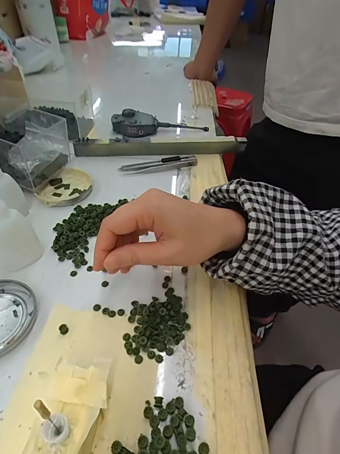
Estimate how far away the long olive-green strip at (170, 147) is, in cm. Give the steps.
Opposite edges: (74, 148), (245, 144)
True size ≈ 29.6 cm
Apparent size = √((245 - 74)² + (148 - 144)²) = 171 px
Focal length ≈ 280 px
Depth = focal length · true size / apparent size = 280 · 29.6 / 171 = 48.5 cm
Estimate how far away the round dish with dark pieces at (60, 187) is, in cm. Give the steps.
Opposite edges: (48, 206), (86, 173)
True size ≈ 7.4 cm
Apparent size = √((86 - 48)² + (206 - 173)²) = 50 px
Depth = focal length · true size / apparent size = 280 · 7.4 / 50 = 41.4 cm
